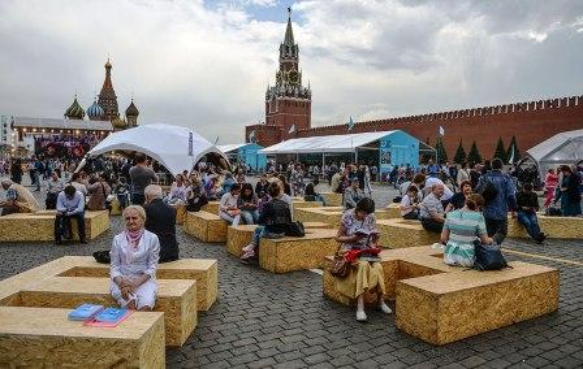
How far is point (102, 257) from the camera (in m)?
5.559
